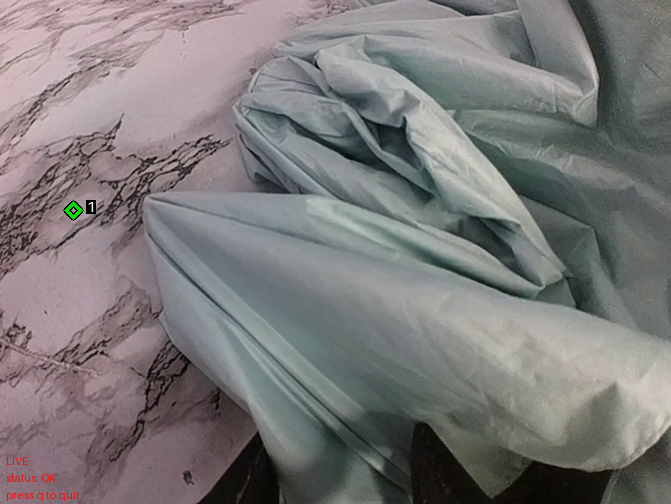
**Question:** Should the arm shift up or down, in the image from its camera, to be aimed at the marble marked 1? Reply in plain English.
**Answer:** Looks like up.

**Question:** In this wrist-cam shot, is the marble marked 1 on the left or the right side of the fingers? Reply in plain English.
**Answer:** The marble marked 1? left.

